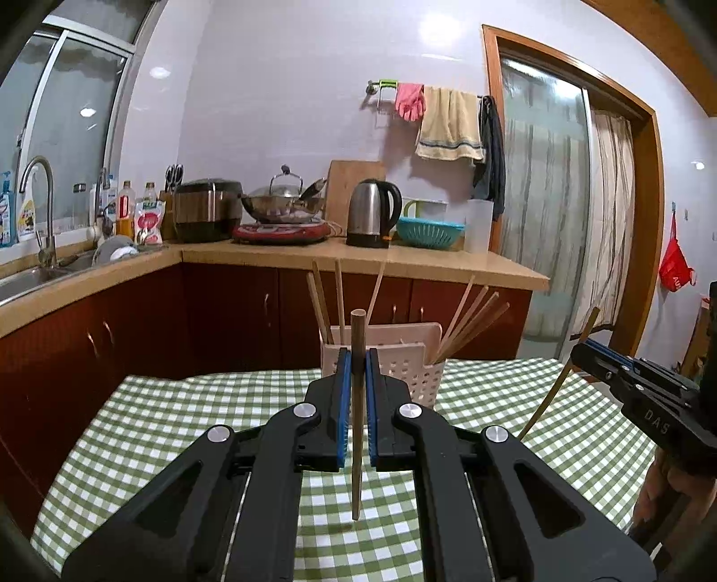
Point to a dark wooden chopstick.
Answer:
[357, 447]

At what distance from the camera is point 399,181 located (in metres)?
1.19

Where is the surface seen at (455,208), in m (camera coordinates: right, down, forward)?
(0.445, -0.371, 1.187)

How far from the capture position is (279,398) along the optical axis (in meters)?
0.43

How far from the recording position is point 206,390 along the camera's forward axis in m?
0.42

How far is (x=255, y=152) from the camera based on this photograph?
47.18 inches

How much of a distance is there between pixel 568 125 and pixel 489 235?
123.8cm

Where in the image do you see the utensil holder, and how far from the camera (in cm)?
[403,366], 36.5 cm

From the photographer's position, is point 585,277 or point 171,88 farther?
point 585,277

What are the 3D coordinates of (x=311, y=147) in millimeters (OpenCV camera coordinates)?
(-223, -673, 1173)

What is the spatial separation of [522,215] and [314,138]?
123.5 cm

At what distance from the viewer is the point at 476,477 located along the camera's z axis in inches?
2.20

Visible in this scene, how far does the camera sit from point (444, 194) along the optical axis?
1.18 m

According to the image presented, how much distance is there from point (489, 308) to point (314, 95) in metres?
1.30

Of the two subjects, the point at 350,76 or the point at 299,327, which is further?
the point at 350,76

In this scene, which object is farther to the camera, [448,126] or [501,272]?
[448,126]

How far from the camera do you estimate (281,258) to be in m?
0.72

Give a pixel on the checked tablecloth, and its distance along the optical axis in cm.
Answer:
[179,425], 32.5 cm

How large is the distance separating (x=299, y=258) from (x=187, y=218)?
0.50 m

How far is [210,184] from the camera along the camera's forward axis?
33.13 inches
